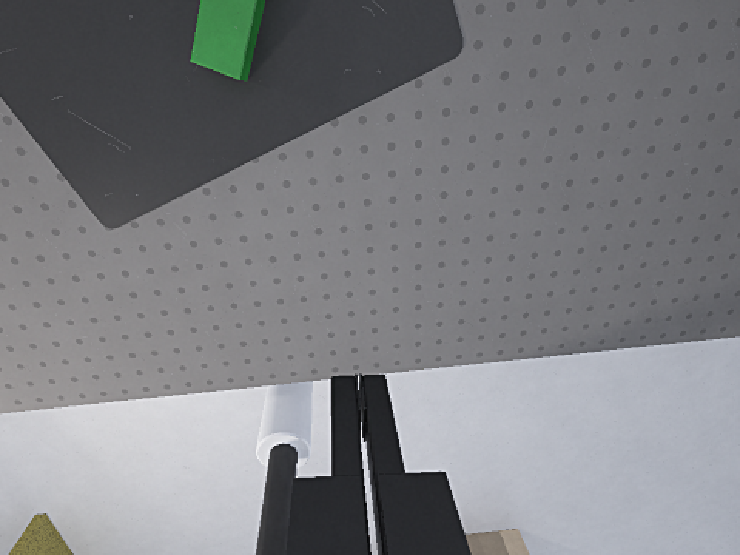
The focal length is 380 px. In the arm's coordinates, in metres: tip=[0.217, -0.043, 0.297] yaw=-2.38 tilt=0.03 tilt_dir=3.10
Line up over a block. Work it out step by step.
Block: pixel (228, 23)
Where the gripper would land: (333, 191)
Offset right in the picture ≈ -0.092 m
Offset up in the picture ≈ 0.168 m
Picture right, in the arm's axes = (cos(yaw), sin(yaw)) = (cos(-2.38), sin(-2.38)) = (-0.724, -0.690)
Picture up, in the arm's axes = (-sin(yaw), cos(yaw)) = (0.690, -0.724)
Move = offset right · picture right + offset up · picture up = -0.092 · (-0.724, -0.690) + 0.168 · (0.690, -0.724) = (0.183, -0.058) m
Target = tip + move = (0.217, -0.043) + (0.183, -0.058) = (0.400, -0.101) m
Length of the move = √(0.183² + (-0.058)²) = 0.192 m
Lined up before the move (within 0.02 m)? 0.192 ≥ 0.02, so no
